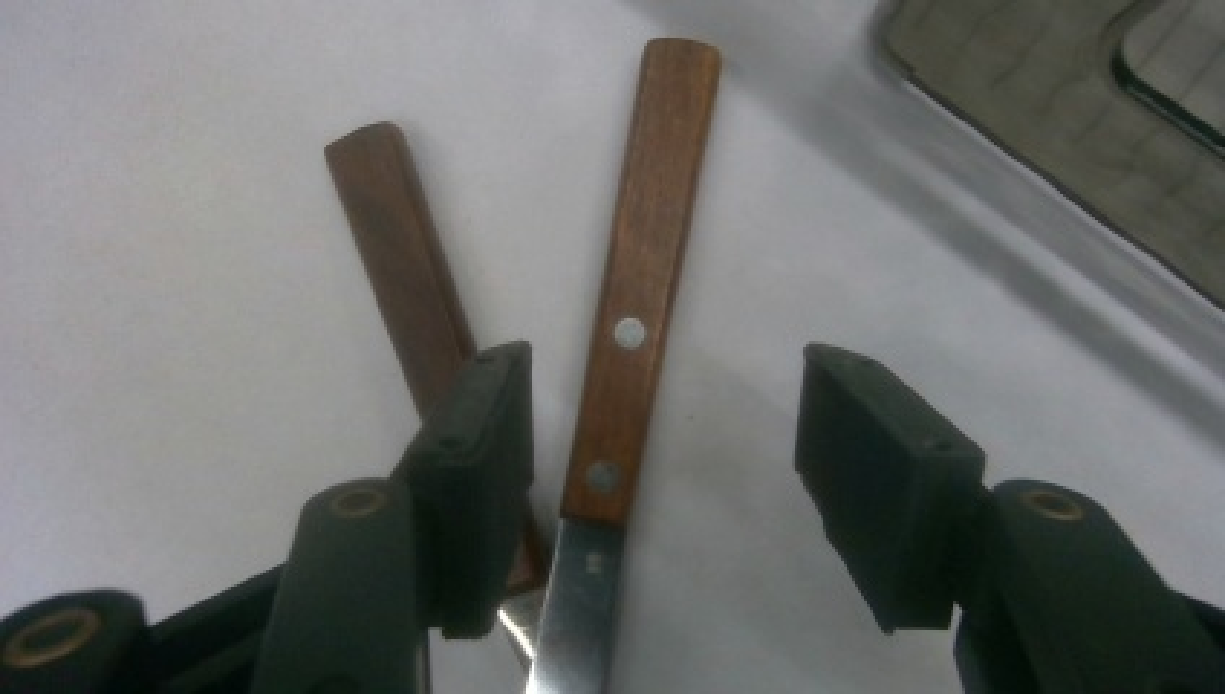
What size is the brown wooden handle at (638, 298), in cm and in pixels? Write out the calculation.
True span: about 9.6 cm
Edge pixels: (598, 522), (685, 41)
Span in pixels = sqrt((685 - 598)^2 + (522 - 41)^2) = 489 px
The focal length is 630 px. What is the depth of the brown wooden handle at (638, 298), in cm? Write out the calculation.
Distance = focal length * true span / span in pixels = 630 * 9.6 / 489 = 12.4 cm
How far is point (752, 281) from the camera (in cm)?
13.1
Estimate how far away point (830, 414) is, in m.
0.09
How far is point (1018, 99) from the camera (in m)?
0.12
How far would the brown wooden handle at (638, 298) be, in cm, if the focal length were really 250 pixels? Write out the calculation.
Distance = focal length * true span / span in pixels = 250 * 9.6 / 489 = 4.9 cm
